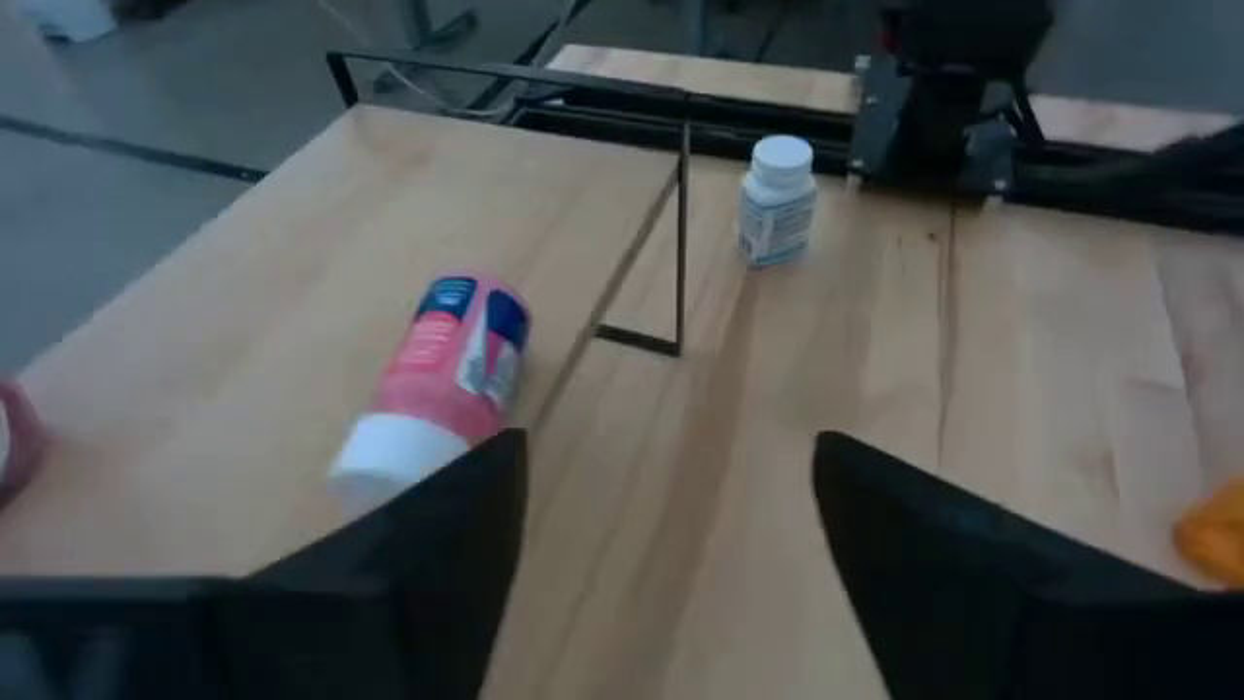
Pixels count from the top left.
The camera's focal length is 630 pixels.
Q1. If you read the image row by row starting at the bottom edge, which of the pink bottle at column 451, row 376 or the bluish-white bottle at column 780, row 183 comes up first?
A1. the pink bottle

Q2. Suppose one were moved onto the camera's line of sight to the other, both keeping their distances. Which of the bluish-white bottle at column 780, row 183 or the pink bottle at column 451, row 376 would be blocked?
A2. the bluish-white bottle

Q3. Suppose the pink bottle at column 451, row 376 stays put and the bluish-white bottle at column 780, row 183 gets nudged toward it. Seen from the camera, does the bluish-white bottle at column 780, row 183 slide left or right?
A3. left

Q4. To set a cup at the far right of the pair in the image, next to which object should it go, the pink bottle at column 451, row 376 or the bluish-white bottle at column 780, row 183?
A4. the bluish-white bottle

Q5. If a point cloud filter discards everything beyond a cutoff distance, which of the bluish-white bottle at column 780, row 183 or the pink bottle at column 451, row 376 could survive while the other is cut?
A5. the pink bottle

